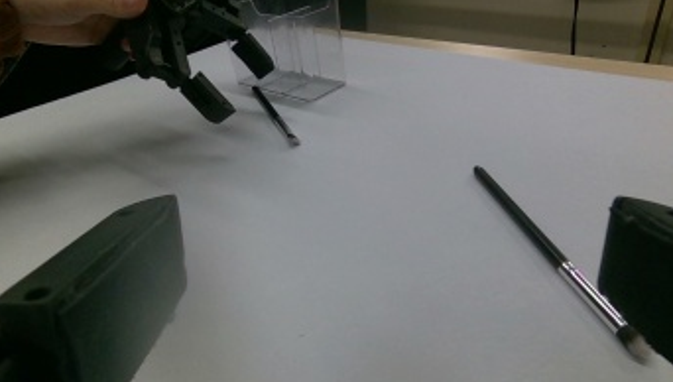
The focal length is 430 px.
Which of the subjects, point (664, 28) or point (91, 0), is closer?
point (91, 0)

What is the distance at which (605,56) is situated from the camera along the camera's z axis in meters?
1.332

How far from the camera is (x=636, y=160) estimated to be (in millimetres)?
283

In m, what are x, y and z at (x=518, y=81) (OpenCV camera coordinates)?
(0.182, -0.109, 0.418)

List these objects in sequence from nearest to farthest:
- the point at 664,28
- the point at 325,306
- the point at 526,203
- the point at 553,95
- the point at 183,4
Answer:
1. the point at 325,306
2. the point at 526,203
3. the point at 183,4
4. the point at 553,95
5. the point at 664,28

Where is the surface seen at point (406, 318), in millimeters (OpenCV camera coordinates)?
(34, 61, 206)

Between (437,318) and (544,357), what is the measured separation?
4.7 cm

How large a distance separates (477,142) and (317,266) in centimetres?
17.0

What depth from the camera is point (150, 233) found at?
2.94 inches

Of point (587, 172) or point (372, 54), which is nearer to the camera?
point (587, 172)

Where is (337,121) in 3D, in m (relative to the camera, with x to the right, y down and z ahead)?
(0.001, -0.065, 0.394)

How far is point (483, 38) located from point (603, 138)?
138.2cm

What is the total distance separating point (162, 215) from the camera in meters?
0.079

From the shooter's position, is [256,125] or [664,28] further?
[664,28]

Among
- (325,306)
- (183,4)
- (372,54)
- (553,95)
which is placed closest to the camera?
(325,306)

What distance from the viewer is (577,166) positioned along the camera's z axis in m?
0.287

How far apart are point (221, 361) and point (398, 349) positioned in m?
0.082

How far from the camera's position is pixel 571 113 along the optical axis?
35.1 cm

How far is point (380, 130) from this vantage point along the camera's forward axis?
366 millimetres

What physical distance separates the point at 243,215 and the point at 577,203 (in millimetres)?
214

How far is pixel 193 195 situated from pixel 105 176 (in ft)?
0.322

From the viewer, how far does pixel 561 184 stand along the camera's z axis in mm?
273

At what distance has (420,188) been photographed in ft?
0.953
